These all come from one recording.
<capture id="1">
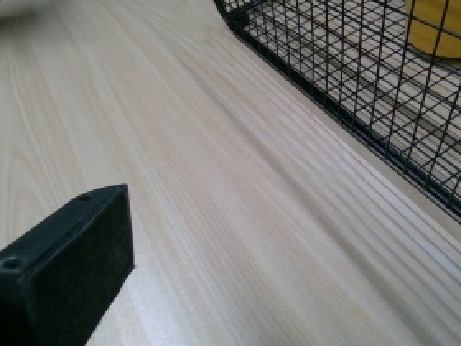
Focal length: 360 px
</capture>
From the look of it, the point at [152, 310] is 16.8 cm from the camera.
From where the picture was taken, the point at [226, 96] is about 25.2 cm away.
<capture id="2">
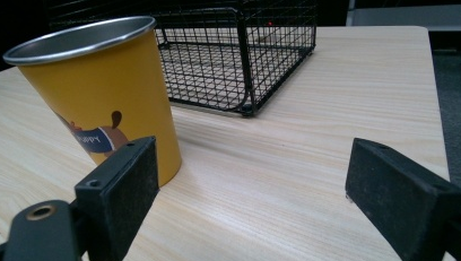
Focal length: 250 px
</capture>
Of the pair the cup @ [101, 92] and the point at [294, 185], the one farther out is the point at [294, 185].
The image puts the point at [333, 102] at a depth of 25.7 cm.
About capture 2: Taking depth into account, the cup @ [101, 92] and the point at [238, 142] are 12.6 cm apart.
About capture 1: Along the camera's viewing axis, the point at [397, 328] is 13.7 cm out.
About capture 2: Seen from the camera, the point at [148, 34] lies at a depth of 14.3 cm.
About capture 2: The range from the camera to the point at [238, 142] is 22.6 cm.
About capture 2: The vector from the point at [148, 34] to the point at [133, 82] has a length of 2.9 cm.
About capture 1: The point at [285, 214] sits 18.1 cm from the camera.
